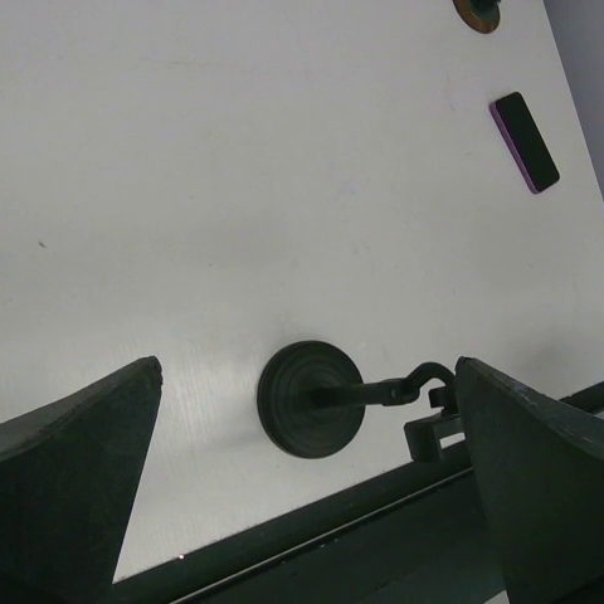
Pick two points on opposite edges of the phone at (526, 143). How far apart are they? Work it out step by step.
Physical size ~ 14.2 cm
Edges: (503, 97), (548, 186)
Size in pixels = sqrt((548 - 503)**2 + (186 - 97)**2) = 100 px
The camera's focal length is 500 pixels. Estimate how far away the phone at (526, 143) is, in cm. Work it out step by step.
Depth = focal length * physical size / size in pixels = 500 * 14.2 / 100 = 71.0 cm
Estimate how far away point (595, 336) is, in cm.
70.9
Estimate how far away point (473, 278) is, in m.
0.61
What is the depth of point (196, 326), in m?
0.44
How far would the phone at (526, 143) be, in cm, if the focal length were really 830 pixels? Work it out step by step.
Depth = focal length * physical size / size in pixels = 830 * 14.2 / 100 = 117.9 cm
